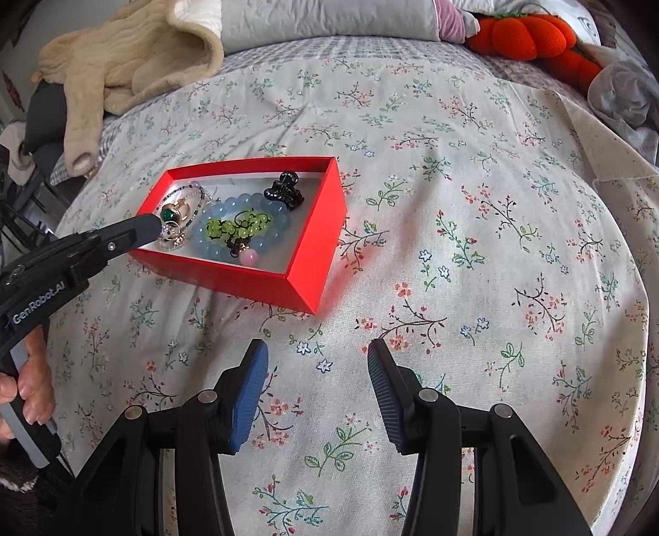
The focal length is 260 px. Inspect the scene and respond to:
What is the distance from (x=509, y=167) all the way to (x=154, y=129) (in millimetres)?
654

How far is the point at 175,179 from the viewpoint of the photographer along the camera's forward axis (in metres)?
0.224

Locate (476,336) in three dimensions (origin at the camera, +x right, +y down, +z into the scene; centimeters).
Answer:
(9.9, 4.4, 15.1)

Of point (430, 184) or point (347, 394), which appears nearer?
point (347, 394)

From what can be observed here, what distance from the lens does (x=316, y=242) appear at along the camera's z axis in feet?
0.516

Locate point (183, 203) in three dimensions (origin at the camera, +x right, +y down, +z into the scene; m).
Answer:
(-0.130, -0.059, 0.205)

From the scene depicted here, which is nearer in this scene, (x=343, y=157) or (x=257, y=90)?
(x=343, y=157)

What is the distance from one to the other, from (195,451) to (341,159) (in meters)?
0.255

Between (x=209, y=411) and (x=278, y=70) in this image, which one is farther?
(x=278, y=70)

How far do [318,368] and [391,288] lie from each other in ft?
0.237

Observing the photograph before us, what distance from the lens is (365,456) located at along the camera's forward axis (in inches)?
4.89

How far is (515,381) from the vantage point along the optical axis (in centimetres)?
13.1

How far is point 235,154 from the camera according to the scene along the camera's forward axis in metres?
0.284

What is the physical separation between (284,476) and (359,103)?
43.1 cm

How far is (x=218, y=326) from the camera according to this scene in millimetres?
182

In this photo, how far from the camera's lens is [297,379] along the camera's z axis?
0.516 feet

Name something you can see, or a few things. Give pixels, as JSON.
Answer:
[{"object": "beige blanket", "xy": [127, 55]}]

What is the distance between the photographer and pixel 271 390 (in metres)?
0.154
